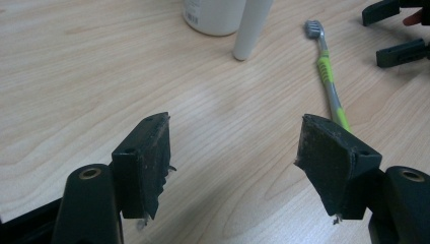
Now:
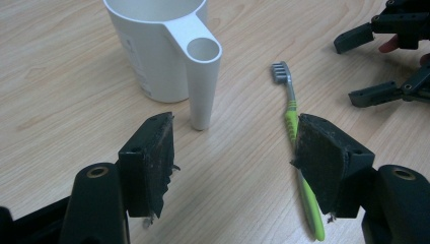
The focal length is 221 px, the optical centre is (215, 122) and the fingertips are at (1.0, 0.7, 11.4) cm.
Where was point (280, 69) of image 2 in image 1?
[314, 25]
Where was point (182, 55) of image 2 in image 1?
out of view
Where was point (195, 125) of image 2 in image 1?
[237, 55]
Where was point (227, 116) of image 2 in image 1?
[264, 55]
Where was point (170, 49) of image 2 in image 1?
out of view
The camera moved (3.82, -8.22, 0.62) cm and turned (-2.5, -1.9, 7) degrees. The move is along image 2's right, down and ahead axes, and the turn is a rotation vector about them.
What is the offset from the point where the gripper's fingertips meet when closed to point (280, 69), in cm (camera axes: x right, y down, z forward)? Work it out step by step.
In image 1: (314, 25)
Lens distortion: small
With the camera's turn undone = (314, 25) rotated by (2.5, 1.9, -7) degrees = (311, -1)
Shift in y = -1 - 69 = -70 px
Pixels from centre = -1 - 122 = -123 px
Depth = (focal length * move down - pixels from centre * move ahead) / shift = (221 * (-8.22) - (-123) * 0.62) / (-70) = (-1816.62 - (-76.26)) / (-70) = -1740.36 / (-70) = 24.9 cm
Right of the camera = (x - centre x) * depth / focal length = (280 - 215) * 24.9 / 221 = 7.3 cm
Down from the camera = (y - centre y) * depth / focal length = (69 - 122) * 24.9 / 221 = -6.0 cm
Offset = (right, down, depth) - fingertips = (7.3, -6.0, 24.9) - (1.0, 0.7, 11.4) = (6.3, -6.7, 13.5) cm
Between the fingers? no
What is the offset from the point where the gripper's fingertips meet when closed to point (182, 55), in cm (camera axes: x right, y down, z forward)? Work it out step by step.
In image 1: out of view, so can't triangulate
Depth by eye ~ 13.4 cm
Right of the camera = (x - centre x) * depth / focal length = (182 - 215) * 13.4 / 221 = -2.0 cm
Down from the camera = (y - centre y) * depth / focal length = (55 - 122) * 13.4 / 221 = -4.1 cm
Offset = (right, down, depth) - fingertips = (-2.0, -4.1, 13.4) - (1.0, 0.7, 11.4) = (-3.0, -4.8, 2.0) cm
Between the fingers? no
